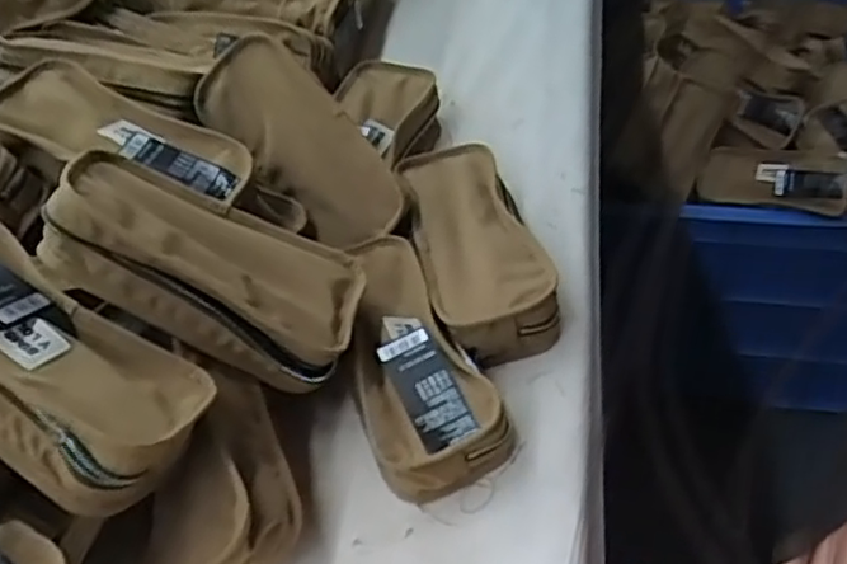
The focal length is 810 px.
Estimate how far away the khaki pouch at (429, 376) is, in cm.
55.5
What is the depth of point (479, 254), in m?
0.595
